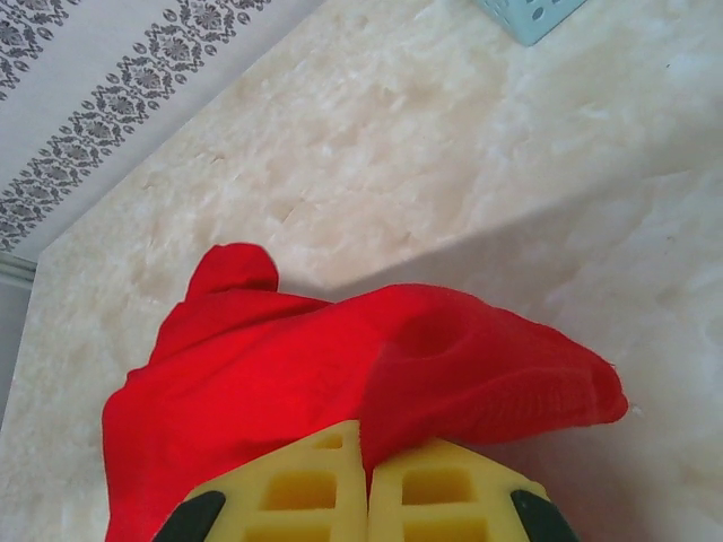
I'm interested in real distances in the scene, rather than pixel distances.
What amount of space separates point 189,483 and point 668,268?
1.076ft

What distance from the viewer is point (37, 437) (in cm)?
58.5

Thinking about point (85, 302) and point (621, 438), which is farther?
point (85, 302)

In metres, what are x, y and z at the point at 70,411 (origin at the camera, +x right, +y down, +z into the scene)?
(-0.366, 0.171, 0.552)

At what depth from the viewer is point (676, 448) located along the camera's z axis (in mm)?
200

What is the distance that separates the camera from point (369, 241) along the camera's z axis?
0.35m

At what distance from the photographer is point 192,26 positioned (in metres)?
0.52

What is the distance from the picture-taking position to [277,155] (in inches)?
18.13

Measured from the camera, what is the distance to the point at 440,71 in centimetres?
36.2

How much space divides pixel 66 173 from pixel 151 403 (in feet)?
1.66

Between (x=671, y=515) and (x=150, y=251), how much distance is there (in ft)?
1.84

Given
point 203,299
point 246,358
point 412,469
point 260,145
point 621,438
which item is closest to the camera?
point 412,469

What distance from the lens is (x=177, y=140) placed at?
61.4 centimetres

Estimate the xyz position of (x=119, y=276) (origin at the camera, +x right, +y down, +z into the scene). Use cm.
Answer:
(-32.5, 0.0, 59.1)

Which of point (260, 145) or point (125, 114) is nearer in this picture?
point (260, 145)

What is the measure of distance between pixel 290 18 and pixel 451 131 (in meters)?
0.31

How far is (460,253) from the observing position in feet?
0.98

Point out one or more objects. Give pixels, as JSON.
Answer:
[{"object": "shirt", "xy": [452, 361]}]
